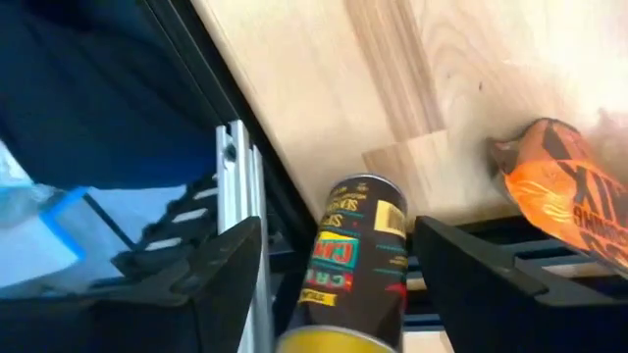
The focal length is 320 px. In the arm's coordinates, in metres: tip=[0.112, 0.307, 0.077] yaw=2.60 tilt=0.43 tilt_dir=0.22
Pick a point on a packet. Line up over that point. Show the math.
Packet: pixel (559, 191)
Where the gripper would land: (380, 128)
Offset right in the picture ≈ 0.064 m
Offset up in the picture ≈ 0.015 m (as if seen from straight overhead; perspective puts the point's pixel below the landing spot)
Picture right, in the arm's axes = (cos(yaw), sin(yaw)) = (cos(2.60), sin(2.60)) = (-0.857, 0.516)
Picture up, in the arm's axes = (-sin(yaw), cos(yaw)) = (-0.516, -0.857)
Move = offset right × picture right + offset up × picture up = 0.064 × (-0.857, 0.516) + 0.015 × (-0.516, -0.857) = (-0.063, 0.020) m
Goal = tip + move = (0.112, 0.307) + (-0.063, 0.020) = (0.049, 0.327) m
Distance to move = √((-0.063)² + 0.020²) = 0.066 m
Lined up before the move (within 0.02 m)? 0.066 ≥ 0.02, so no
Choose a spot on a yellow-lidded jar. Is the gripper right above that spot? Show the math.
Yellow-lidded jar: pixel (355, 257)
Where the gripper would land: (380, 128)
Offset right in the picture ≈ 0.003 m
Offset up in the picture ≈ -0.028 m
Picture right, in the arm's axes = (cos(yaw), sin(yaw)) = (cos(2.60), sin(2.60)) = (-0.857, 0.516)
Picture up, in the arm's axes = (-sin(yaw), cos(yaw)) = (-0.516, -0.857)
Move = offset right × picture right + offset up × picture up = 0.003 × (-0.857, 0.516) + (-0.028) × (-0.516, -0.857) = (0.012, 0.026) m
Goal = tip + move = (0.112, 0.307) + (0.012, 0.026) = (0.124, 0.333) m
Distance to move = √(0.012² + 0.026²) = 0.029 m
Lined up (within 0.02 m)? 0.029 ≥ 0.02, so no
